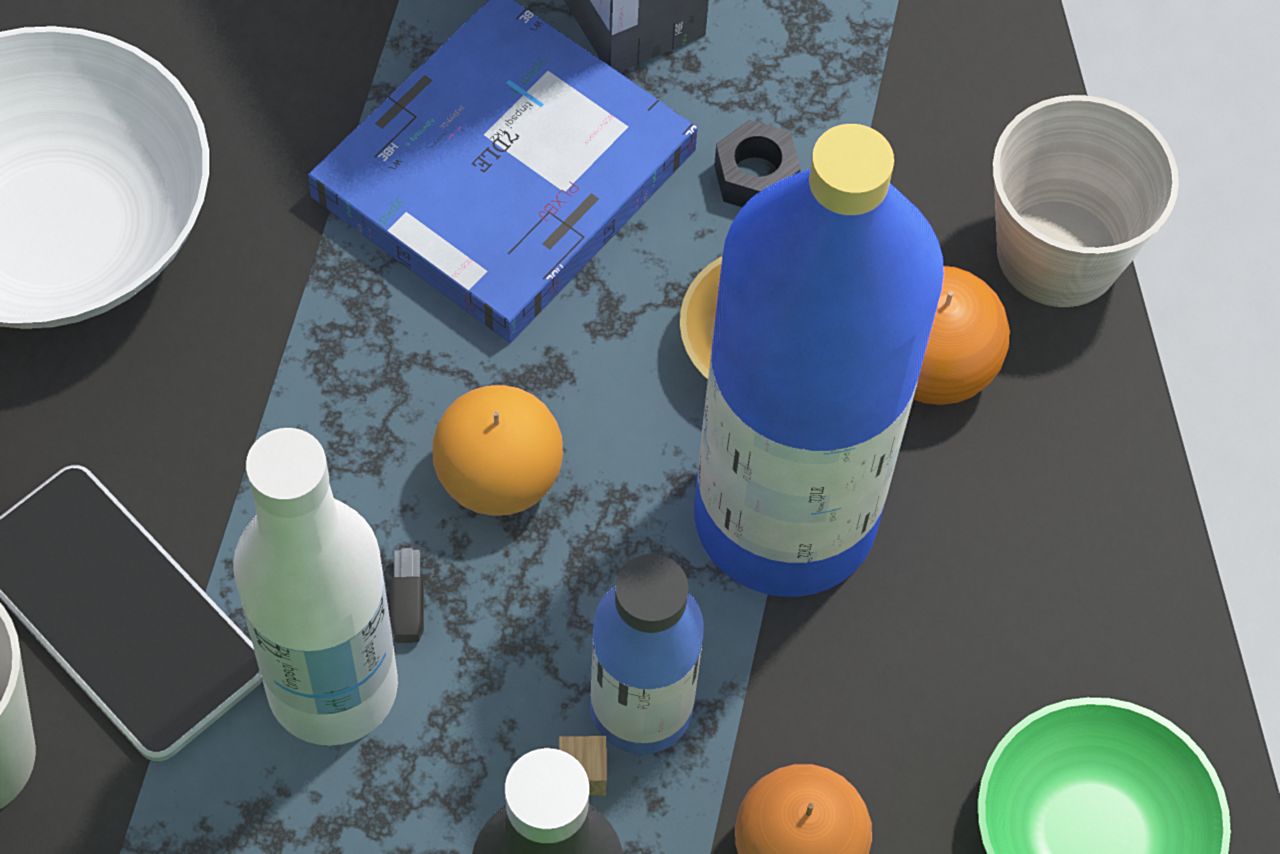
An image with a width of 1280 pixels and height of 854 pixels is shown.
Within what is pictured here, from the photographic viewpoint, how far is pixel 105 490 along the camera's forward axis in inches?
48.32

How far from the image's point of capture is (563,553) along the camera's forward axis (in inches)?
48.35

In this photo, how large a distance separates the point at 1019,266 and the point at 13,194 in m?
0.50

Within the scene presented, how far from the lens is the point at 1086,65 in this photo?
251.0 cm

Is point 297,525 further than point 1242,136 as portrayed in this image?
No

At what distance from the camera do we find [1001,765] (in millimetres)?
1167

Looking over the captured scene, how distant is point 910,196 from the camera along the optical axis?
4.342 ft

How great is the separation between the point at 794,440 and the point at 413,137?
12.73 inches

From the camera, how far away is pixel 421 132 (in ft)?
4.28

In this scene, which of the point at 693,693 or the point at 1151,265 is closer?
the point at 693,693

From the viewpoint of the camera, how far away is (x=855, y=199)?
96.1cm

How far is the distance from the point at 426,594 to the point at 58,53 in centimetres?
33.4

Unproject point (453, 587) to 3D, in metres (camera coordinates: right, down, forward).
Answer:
(-0.087, 0.075, 1.219)

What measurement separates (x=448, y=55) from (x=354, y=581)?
0.37 m

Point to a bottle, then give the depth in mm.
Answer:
(646, 656), 1090 mm

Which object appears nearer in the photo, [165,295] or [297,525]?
[297,525]

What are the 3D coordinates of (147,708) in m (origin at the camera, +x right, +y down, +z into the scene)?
(-0.222, 0.127, 1.179)

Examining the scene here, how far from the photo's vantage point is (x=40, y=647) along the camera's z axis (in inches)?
47.25
